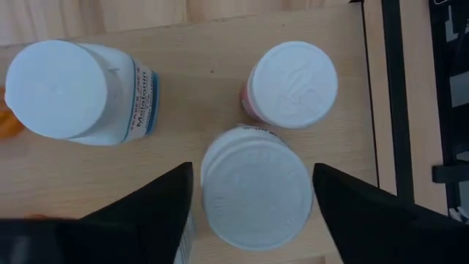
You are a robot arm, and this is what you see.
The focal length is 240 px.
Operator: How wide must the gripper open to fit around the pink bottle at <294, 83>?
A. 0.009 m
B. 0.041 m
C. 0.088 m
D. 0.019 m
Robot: B. 0.041 m
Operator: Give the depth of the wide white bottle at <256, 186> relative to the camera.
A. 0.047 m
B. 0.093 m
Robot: B. 0.093 m
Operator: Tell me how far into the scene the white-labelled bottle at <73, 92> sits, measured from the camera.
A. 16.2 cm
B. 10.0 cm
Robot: B. 10.0 cm
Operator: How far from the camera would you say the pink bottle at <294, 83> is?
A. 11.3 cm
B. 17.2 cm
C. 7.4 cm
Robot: A. 11.3 cm
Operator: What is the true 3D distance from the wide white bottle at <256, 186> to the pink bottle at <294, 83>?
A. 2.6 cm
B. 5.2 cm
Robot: B. 5.2 cm
